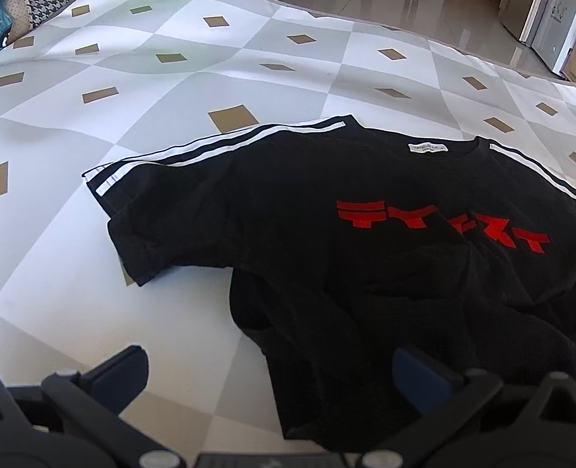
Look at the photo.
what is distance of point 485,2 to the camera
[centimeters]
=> Roughly 302.0 centimeters from the viewpoint.
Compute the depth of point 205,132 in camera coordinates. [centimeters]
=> Roughly 35.7 centimeters from the viewpoint.
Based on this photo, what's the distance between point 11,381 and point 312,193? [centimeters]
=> Looks like 26.1 centimeters.
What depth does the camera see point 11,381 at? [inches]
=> Estimated at 6.8 inches.
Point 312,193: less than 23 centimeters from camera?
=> No.
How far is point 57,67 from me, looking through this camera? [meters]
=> Estimated at 0.436 meters.
